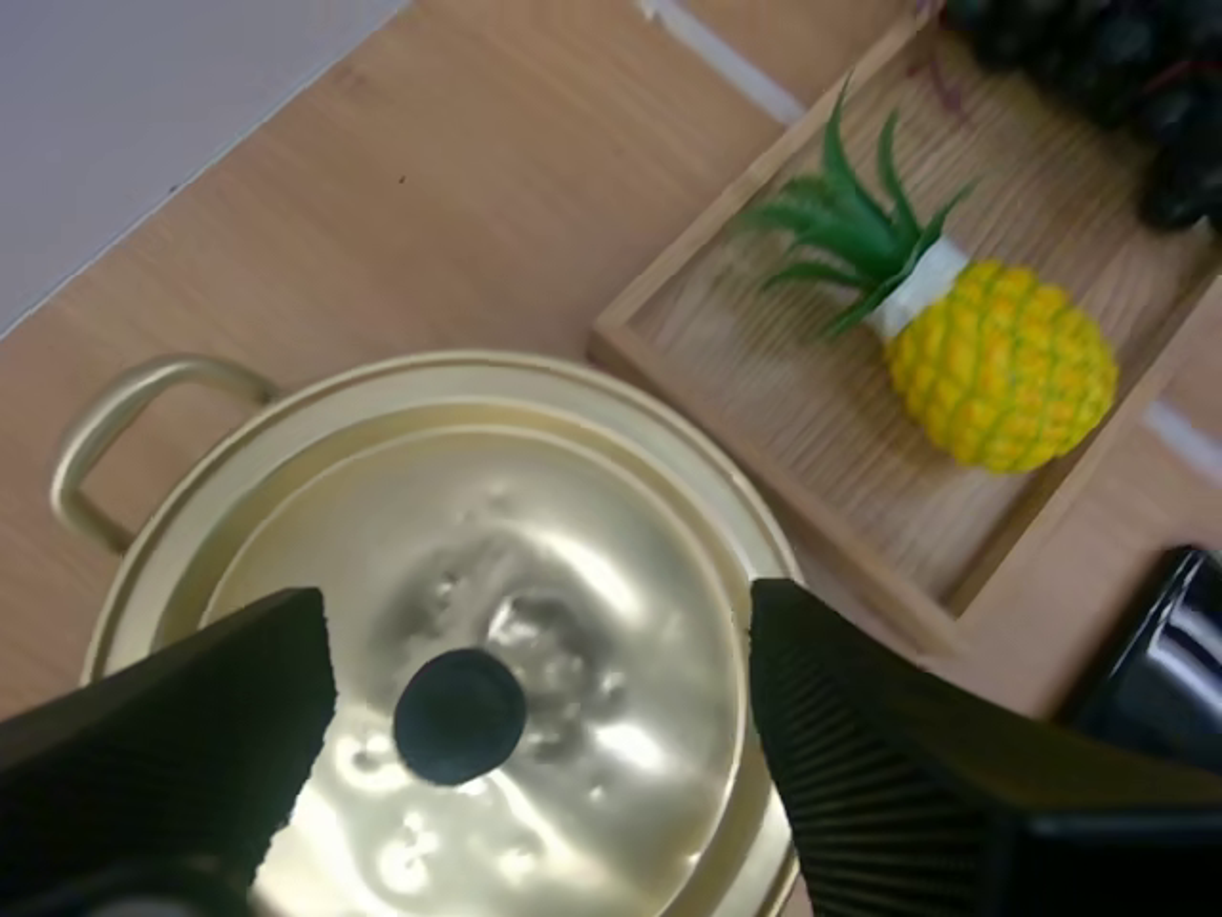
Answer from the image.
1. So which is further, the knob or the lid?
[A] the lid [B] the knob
[A]
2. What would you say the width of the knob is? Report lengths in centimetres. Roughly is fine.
3 centimeters
